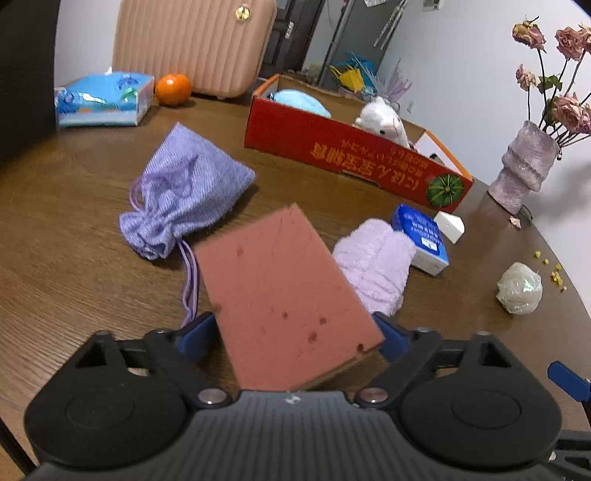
Estimate the camera's range to the point at (252, 358).
[a] 22 centimetres [b] 6 centimetres [c] 43 centimetres [d] 12 centimetres
[d] 12 centimetres
Estimate how far from the lens the point at (97, 238) is.
[a] 17 centimetres [b] 10 centimetres [c] 31 centimetres [d] 57 centimetres
[a] 17 centimetres
Which is nearer in depth, the point at (386, 110) or the point at (387, 278)?
[a] the point at (387, 278) [b] the point at (386, 110)
[a] the point at (387, 278)
So how far away from us is the point at (325, 279) in this picture?
[a] 14 centimetres [b] 6 centimetres
[a] 14 centimetres
Which is farther out, the point at (217, 120) or the point at (409, 369)?
[a] the point at (409, 369) [b] the point at (217, 120)
[b] the point at (217, 120)
Not the pixel distance, the real one: how far is the point at (386, 110) from the point at (325, 279)?
[a] 16 centimetres [b] 42 centimetres [c] 26 centimetres
[c] 26 centimetres
